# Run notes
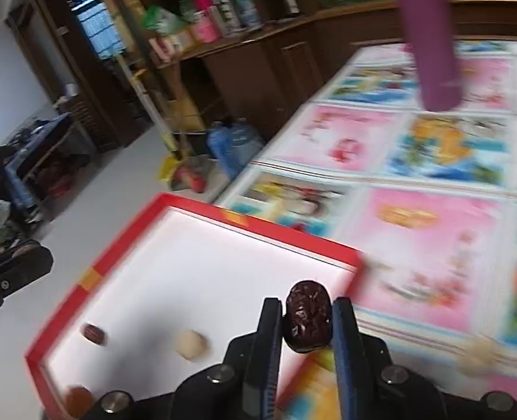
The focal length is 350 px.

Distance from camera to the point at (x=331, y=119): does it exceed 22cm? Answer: Yes
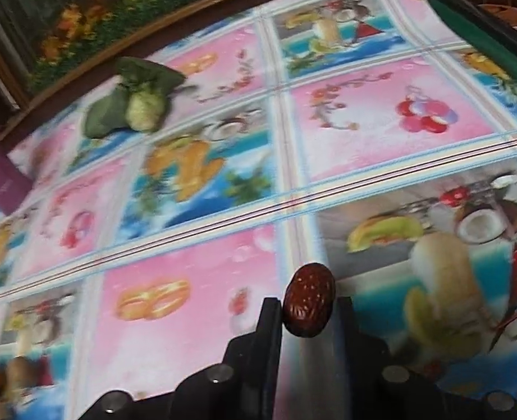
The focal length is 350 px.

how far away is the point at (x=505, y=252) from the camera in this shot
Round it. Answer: 13cm
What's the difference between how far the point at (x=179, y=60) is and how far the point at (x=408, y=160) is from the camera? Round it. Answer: 21cm
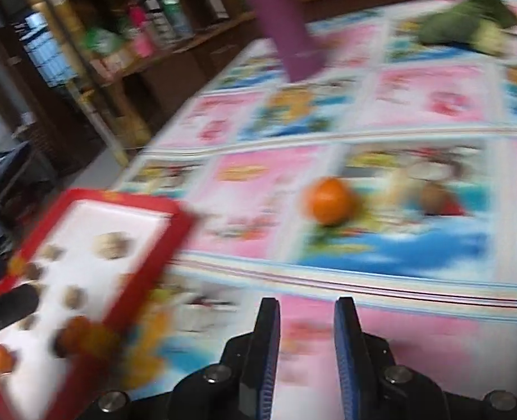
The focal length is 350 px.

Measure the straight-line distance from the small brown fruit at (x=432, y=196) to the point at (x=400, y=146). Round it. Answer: 8cm
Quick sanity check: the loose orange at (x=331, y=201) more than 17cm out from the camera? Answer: Yes
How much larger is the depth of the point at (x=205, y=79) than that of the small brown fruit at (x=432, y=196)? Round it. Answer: 134cm
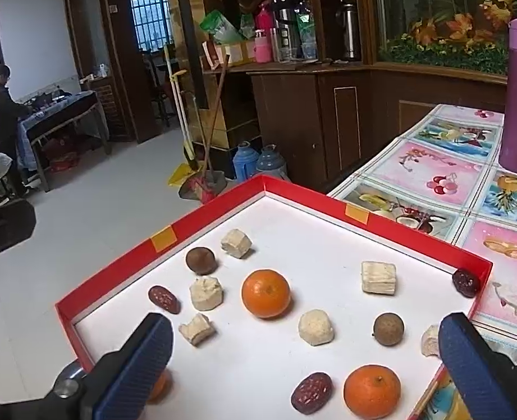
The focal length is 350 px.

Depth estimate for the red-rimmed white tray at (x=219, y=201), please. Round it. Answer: 36cm
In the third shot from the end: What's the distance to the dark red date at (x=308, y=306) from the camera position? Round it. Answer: 11cm
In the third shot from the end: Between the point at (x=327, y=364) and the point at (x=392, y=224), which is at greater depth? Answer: The point at (x=392, y=224)
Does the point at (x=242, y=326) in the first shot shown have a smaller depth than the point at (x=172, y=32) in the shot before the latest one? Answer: Yes
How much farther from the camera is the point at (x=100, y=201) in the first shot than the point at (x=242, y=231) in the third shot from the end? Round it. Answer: 262cm
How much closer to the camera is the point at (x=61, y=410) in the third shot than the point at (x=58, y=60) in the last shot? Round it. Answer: 378cm
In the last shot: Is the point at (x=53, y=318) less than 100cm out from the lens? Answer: No
